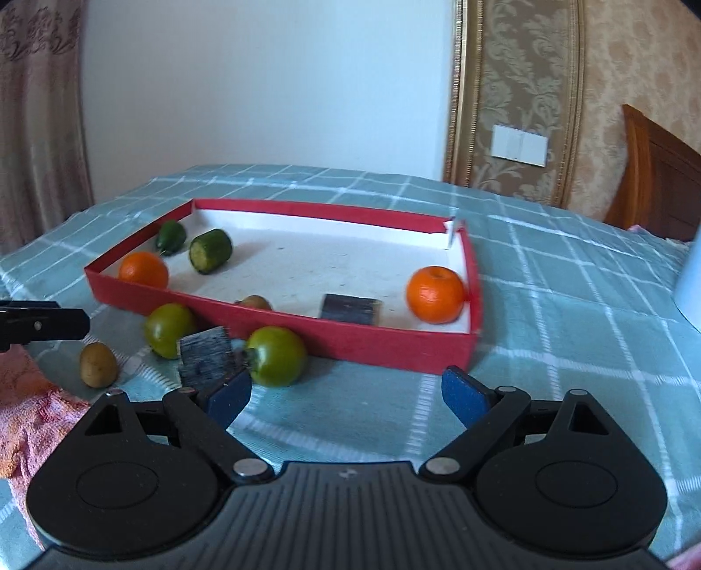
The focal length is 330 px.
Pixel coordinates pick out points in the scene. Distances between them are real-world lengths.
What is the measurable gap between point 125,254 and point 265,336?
0.694ft

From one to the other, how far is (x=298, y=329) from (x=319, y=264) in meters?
0.12

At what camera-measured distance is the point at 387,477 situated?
0.176 feet

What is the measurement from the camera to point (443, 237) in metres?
0.33

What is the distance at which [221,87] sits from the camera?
769 mm

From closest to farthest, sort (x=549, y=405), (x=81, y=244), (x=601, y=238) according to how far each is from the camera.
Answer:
(x=549, y=405) < (x=81, y=244) < (x=601, y=238)

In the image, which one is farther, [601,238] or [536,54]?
[536,54]

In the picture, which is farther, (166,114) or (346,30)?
(166,114)

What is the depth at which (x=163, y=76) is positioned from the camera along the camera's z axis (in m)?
0.73

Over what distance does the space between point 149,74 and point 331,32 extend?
1.927 ft

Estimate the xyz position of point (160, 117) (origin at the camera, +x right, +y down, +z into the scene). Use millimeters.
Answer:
(-595, -556, 807)

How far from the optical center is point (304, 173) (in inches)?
24.65

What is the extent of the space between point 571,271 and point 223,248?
1.250ft

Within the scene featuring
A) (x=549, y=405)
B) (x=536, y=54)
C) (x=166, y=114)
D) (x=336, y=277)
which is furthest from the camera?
(x=166, y=114)

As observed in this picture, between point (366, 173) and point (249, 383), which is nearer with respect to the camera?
point (249, 383)

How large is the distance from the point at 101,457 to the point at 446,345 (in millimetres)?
167

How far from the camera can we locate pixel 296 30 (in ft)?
2.24

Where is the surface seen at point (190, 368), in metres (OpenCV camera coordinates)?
(-0.082, 0.039, 0.153)

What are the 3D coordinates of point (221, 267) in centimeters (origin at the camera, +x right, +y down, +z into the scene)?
(-11.8, -2.4, 29.0)

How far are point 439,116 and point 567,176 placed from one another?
16.76 inches

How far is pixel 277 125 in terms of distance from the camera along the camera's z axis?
32.84 inches

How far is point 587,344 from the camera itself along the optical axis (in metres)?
0.21

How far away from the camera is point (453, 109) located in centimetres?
70.5
